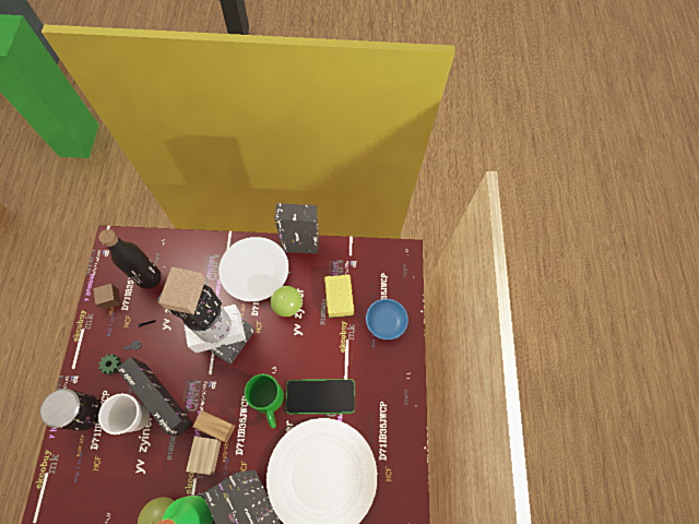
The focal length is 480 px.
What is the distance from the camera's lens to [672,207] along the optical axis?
2.220 m

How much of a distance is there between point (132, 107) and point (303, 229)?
0.532 metres

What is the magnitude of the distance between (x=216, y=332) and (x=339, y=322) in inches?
11.96

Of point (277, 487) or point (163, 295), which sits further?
point (277, 487)

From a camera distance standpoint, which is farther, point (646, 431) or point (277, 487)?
point (646, 431)

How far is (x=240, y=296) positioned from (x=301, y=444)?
36.1 centimetres

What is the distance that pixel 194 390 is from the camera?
1061 millimetres

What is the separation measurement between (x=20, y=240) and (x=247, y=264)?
1462 millimetres

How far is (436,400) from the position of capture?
1.321 m

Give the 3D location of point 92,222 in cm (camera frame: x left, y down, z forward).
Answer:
(112.4, -17.4, 210.1)

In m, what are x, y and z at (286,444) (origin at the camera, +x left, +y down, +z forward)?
(0.132, 0.385, 1.010)

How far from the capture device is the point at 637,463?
179.5 centimetres

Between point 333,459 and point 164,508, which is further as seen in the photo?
point 333,459

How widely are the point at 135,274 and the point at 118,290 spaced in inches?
4.58

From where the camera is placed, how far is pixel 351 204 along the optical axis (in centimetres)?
157.9

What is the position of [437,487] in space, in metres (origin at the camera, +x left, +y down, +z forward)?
(-0.231, 0.591, 1.260)

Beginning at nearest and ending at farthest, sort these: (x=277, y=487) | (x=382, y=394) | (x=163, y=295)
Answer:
(x=163, y=295) → (x=277, y=487) → (x=382, y=394)

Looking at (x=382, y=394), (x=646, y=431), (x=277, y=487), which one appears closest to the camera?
(x=277, y=487)

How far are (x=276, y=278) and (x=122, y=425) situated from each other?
451mm

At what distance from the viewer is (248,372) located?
3.539ft

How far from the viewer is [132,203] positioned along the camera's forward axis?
2141 millimetres

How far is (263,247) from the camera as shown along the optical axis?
3.883 feet

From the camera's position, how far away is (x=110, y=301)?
1.097 m
